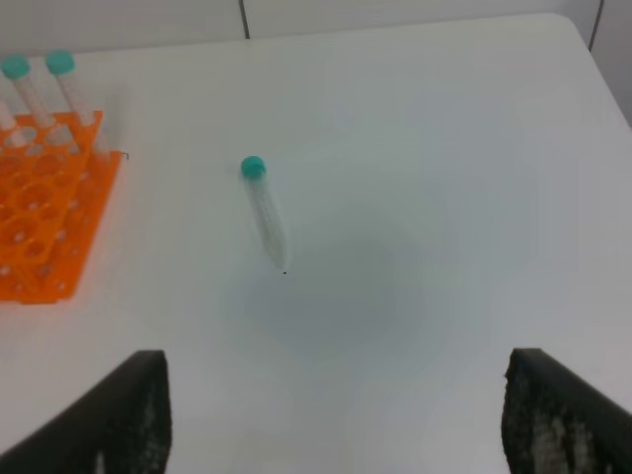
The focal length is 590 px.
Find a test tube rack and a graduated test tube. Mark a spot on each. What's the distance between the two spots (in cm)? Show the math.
Test tube rack: pixel (55, 187), depth ≈ 46.8 cm
Graduated test tube: pixel (273, 234), depth ≈ 48.8 cm
Gap in the image plane ≈ 17.1 cm
Depth gap = 48.8 − 46.8 = 2.0 cm
Straight-line distance = √(gap in the image plane² + depth gap²) = √(17.1² + 2.0²) = 17.2 cm
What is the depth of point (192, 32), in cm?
68.6
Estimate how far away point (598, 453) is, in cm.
8.5
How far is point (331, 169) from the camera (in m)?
0.534
